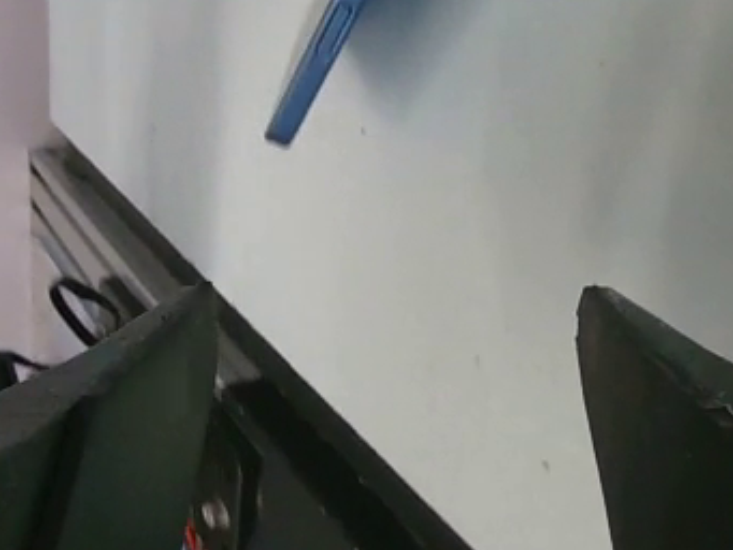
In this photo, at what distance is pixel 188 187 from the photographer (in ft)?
1.335

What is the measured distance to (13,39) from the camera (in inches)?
24.61

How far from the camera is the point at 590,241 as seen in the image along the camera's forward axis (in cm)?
19.7

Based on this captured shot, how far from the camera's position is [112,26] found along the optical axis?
1.549 ft

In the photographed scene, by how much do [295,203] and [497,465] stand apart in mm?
129

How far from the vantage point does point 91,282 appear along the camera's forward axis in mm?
569

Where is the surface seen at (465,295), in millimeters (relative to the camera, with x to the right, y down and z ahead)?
(28, 6, 239)

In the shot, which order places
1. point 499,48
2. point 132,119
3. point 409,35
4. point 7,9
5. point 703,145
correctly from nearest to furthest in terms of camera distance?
point 703,145 → point 499,48 → point 409,35 → point 132,119 → point 7,9

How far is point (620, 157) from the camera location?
0.608 ft

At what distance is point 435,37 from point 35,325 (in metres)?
0.595

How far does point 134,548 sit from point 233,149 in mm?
266

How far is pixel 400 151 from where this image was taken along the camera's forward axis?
0.255 m

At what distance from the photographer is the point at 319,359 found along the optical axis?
318 mm

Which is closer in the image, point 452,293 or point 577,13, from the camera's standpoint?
point 577,13

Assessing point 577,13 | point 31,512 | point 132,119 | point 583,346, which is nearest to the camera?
point 31,512

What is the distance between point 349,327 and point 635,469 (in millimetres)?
189

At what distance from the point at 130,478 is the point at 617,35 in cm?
13.7

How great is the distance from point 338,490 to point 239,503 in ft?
0.224

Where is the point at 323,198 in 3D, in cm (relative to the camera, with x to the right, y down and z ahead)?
(-1.5, -2.7, 29.9)

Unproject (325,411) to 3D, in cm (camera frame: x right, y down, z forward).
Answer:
(-1.5, 5.1, 32.6)

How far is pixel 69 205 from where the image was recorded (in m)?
0.589

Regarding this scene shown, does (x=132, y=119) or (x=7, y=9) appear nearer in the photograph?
(x=132, y=119)

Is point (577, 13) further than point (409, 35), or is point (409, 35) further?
point (409, 35)
